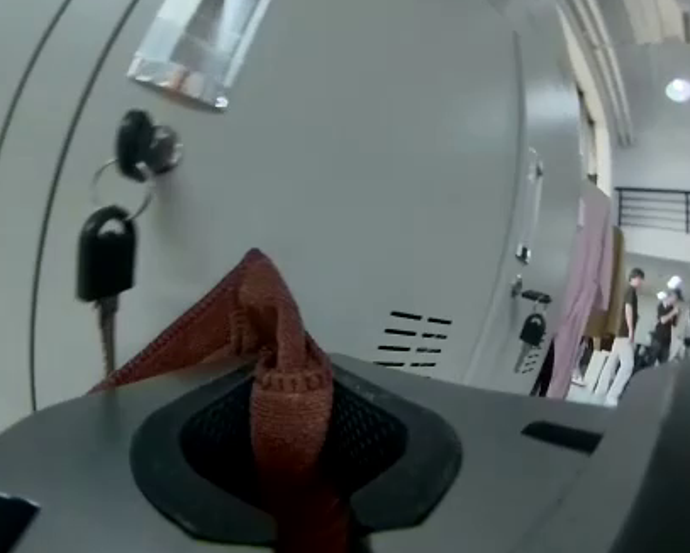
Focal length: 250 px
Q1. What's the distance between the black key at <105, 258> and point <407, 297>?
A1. approx 0.149 meters

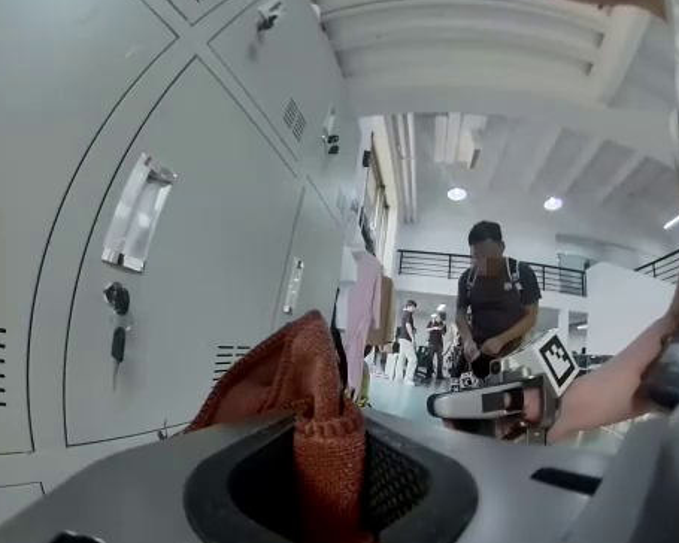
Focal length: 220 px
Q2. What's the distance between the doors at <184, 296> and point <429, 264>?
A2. approx 6.454 meters

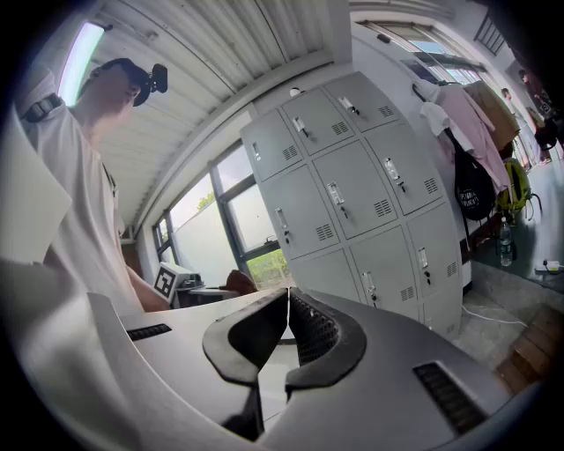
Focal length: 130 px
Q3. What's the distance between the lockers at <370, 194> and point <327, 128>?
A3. approx 0.388 meters

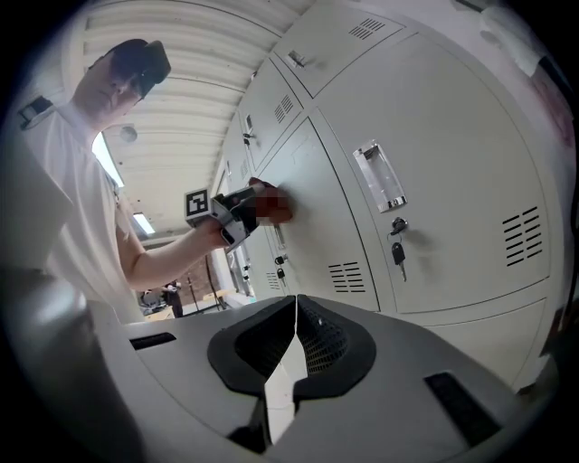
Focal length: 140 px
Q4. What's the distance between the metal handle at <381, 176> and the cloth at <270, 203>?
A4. approx 0.238 meters

